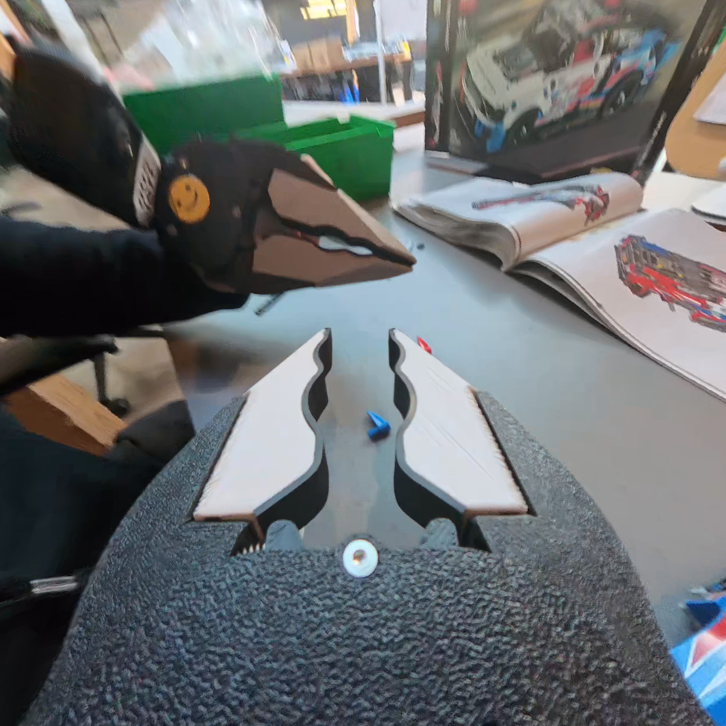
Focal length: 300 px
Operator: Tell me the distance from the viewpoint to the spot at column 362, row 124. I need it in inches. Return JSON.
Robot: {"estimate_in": 22.7}
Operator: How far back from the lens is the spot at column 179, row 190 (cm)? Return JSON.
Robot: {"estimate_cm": 18.4}
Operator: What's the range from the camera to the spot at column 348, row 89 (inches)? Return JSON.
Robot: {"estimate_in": 120.3}
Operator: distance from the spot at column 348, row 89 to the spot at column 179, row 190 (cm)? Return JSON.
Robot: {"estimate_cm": 389.7}
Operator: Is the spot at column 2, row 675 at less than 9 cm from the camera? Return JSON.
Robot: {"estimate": false}
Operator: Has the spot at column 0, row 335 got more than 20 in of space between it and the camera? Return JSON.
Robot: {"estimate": false}
